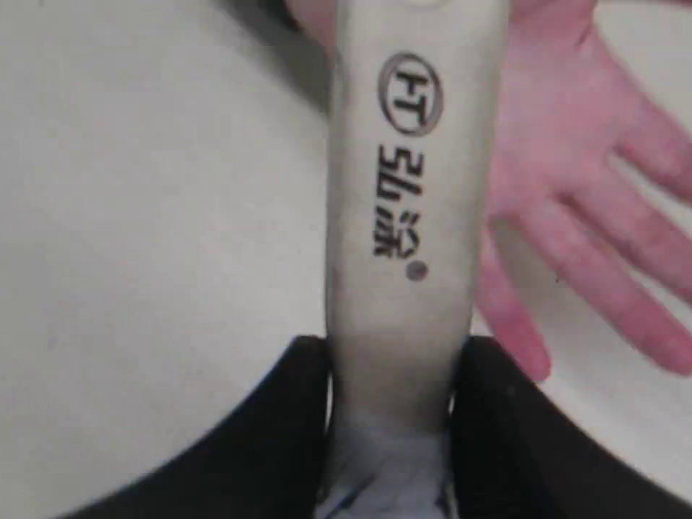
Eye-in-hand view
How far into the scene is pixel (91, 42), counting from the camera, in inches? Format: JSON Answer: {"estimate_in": 13.6}
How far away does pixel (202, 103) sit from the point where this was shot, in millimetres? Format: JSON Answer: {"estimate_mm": 333}
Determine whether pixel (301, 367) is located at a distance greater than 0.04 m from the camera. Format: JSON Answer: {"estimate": true}
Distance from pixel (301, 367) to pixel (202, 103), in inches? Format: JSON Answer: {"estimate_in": 10.2}
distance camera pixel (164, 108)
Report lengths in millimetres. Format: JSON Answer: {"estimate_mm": 334}
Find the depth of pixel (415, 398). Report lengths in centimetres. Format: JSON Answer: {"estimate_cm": 10.5}
